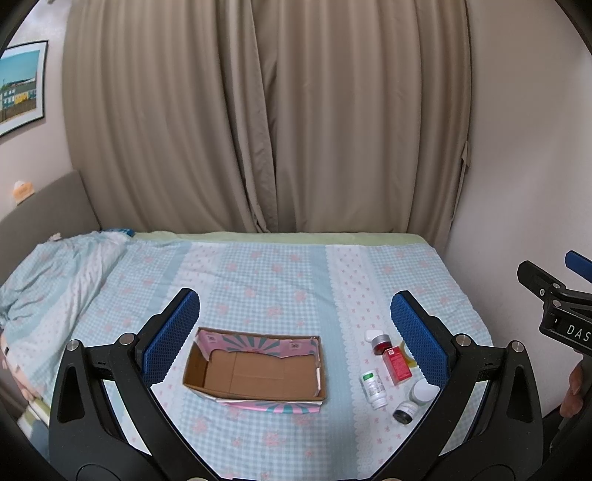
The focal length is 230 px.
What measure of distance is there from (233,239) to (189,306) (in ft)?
3.015

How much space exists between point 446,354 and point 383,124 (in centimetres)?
88.6

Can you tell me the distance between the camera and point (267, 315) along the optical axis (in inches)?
25.69

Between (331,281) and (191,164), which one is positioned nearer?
(331,281)

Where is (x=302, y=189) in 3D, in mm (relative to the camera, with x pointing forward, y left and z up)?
(978, -29, 162)

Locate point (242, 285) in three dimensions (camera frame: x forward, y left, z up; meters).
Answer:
(0.751, 0.184, -0.199)

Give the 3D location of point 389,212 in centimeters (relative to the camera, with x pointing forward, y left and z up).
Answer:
(98.6, -42.9, 6.9)

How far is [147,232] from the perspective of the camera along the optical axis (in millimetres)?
1063

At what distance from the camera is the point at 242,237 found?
3.262 feet

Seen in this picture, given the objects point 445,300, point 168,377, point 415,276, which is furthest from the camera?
point 415,276

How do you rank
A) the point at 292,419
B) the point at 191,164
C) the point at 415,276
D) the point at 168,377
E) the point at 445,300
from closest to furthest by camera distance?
the point at 292,419 < the point at 168,377 < the point at 445,300 < the point at 415,276 < the point at 191,164

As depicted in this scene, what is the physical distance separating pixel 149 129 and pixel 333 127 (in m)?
0.793

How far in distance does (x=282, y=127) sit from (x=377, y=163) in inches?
15.75

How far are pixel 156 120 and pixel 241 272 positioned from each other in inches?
29.17

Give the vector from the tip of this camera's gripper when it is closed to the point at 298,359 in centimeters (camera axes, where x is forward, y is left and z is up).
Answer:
(39.0, -0.7, -30.8)

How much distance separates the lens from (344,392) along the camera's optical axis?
17.24 inches

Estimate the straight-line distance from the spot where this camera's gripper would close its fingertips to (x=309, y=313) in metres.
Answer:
0.575

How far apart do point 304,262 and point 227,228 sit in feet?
1.416

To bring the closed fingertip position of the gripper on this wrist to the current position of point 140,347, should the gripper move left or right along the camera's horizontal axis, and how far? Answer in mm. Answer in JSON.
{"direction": "left", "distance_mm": 54}

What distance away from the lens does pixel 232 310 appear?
2.176 ft

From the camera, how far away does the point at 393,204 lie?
0.964 metres

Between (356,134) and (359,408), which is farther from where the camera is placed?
(356,134)

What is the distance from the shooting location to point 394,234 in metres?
1.002

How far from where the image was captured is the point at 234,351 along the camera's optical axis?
0.529m

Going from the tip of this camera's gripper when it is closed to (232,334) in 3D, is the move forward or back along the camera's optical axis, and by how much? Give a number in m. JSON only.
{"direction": "forward", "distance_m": 0.366}

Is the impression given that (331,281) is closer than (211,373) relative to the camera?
No

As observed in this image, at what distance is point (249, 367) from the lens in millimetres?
494
